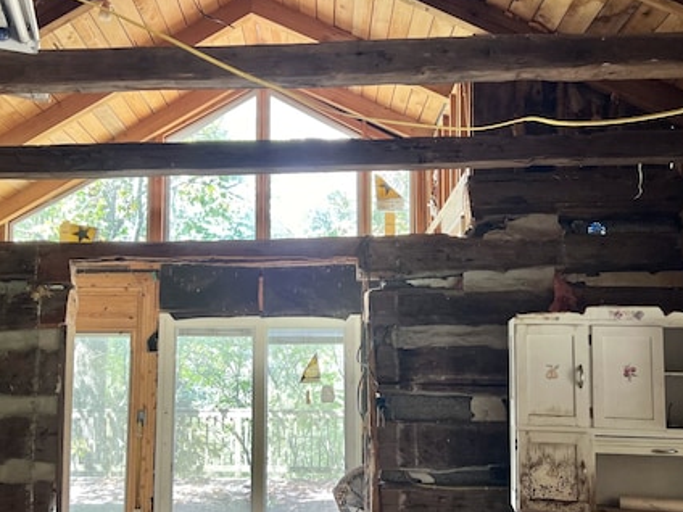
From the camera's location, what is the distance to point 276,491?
6547 mm

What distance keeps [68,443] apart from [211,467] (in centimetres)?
238

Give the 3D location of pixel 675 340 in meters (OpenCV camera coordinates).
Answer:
(1.76, 0.45, 3.97)

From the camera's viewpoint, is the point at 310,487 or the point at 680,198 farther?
the point at 310,487

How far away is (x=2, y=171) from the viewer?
12.2 feet

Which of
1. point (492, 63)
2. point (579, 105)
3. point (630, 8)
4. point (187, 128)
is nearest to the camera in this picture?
point (492, 63)

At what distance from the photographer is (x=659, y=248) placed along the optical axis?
431cm

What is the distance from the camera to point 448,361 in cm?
422

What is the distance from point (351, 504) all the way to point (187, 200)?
2936 mm

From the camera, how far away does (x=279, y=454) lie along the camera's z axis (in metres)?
6.58

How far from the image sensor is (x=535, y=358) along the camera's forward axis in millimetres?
3806

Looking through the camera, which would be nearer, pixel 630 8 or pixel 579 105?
pixel 630 8

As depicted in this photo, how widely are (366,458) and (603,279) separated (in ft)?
5.72

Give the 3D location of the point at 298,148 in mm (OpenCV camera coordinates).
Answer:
(-224, -554, 3750)

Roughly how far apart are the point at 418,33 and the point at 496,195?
3.83 ft

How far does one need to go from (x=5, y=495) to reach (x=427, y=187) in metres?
4.01

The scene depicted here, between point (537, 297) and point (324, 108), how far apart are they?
277 centimetres

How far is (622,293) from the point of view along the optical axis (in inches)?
169

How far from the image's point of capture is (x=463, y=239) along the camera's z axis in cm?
431

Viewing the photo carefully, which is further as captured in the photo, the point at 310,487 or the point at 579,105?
the point at 310,487

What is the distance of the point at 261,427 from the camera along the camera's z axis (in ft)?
21.6

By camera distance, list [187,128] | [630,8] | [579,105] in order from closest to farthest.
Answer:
1. [630,8]
2. [579,105]
3. [187,128]

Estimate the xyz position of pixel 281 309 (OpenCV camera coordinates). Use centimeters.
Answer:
(-56, 50, 659)
